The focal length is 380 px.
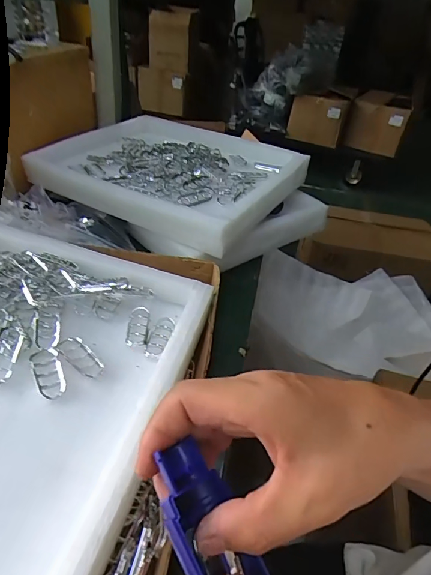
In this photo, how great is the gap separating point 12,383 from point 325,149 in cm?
268.8

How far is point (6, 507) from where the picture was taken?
0.233 m

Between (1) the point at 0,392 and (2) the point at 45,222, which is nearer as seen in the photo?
(1) the point at 0,392

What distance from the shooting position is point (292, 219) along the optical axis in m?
0.584

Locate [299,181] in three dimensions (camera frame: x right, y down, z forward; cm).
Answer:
(14.1, -17.8, 64.3)

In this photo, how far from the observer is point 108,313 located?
0.379 m

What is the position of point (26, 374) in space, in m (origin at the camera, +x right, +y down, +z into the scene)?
(-0.150, 0.069, 0.304)

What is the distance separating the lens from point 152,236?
0.519 m

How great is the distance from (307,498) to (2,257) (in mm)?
355

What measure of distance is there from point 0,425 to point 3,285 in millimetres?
145

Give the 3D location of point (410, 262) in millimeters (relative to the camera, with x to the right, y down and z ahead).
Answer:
(798, -102, 1565)

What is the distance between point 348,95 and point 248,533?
2.722 m

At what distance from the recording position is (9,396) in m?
0.289

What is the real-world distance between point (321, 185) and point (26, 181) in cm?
246.0

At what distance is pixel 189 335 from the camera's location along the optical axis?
336 mm

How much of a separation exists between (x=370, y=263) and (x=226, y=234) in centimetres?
127.7

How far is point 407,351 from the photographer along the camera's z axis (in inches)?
37.39

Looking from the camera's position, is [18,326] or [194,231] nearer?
[18,326]

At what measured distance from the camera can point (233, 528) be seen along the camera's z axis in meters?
0.176

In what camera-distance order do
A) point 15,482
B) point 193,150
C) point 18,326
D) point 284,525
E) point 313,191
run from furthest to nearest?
point 313,191
point 193,150
point 18,326
point 15,482
point 284,525

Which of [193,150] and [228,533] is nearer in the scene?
[228,533]

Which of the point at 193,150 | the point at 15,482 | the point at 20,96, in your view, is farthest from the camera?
the point at 193,150

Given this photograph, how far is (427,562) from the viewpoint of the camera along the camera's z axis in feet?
1.033
